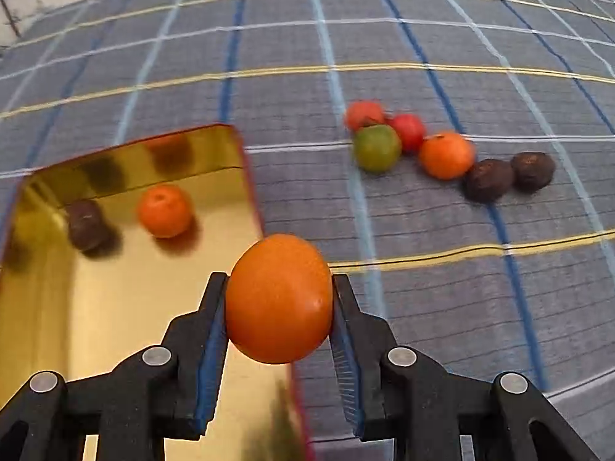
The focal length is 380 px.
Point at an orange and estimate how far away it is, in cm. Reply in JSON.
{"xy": [280, 286], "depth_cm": 9.8}
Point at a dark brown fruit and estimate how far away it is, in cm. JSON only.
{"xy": [533, 166], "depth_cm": 24.5}
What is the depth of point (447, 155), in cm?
25.3
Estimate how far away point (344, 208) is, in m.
0.269
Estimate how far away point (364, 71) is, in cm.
37.0
